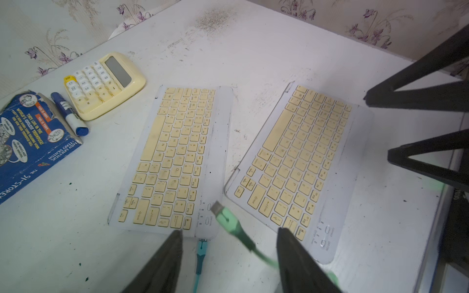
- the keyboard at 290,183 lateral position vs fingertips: 8 centimetres right
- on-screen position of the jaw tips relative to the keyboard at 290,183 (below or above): below
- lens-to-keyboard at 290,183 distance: 23 centimetres
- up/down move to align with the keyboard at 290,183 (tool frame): 6 centimetres down
